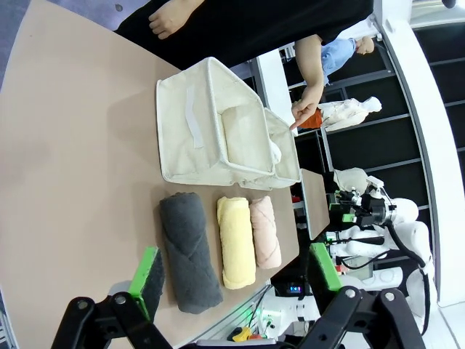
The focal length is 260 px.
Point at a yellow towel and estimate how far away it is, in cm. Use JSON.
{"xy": [233, 212], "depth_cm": 59.6}
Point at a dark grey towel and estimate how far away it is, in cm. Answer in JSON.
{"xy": [196, 285], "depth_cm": 40.9}
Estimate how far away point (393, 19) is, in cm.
350.4
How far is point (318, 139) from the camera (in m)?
4.406
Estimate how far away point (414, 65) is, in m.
3.501
